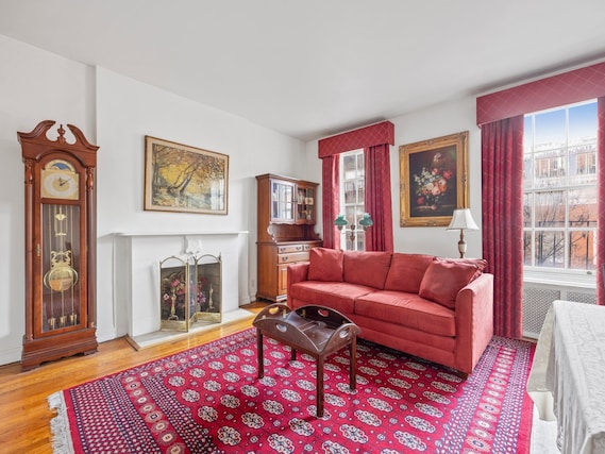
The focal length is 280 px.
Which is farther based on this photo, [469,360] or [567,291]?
[567,291]

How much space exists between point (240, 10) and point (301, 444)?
2839mm

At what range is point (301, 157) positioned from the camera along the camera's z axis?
516 centimetres

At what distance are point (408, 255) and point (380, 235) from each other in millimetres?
1019

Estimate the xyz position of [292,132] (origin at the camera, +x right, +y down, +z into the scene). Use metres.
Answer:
(-0.16, -1.61, 4.74)

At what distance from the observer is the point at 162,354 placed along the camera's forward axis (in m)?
2.58

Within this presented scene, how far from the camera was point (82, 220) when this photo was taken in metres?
2.56

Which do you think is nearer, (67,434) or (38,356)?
(67,434)

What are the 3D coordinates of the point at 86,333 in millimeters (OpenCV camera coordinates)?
(-1948, 961, 2554)

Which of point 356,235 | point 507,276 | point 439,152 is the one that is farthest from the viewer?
point 356,235

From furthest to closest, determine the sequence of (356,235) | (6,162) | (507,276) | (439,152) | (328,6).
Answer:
1. (356,235)
2. (439,152)
3. (507,276)
4. (6,162)
5. (328,6)

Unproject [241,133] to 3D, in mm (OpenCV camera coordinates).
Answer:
(-898, -1396, 4177)

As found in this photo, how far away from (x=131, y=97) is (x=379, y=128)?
10.2 feet

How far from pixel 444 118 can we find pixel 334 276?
2.43 m

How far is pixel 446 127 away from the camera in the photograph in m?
3.49

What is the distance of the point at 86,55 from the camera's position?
2651 millimetres

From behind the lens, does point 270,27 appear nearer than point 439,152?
Yes

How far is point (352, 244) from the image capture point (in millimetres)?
4609

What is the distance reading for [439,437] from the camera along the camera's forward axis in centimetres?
152

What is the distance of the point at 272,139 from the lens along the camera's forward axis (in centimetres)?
467

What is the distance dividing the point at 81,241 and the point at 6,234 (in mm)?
540

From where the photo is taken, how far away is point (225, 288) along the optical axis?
148 inches

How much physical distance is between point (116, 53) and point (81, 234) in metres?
1.69
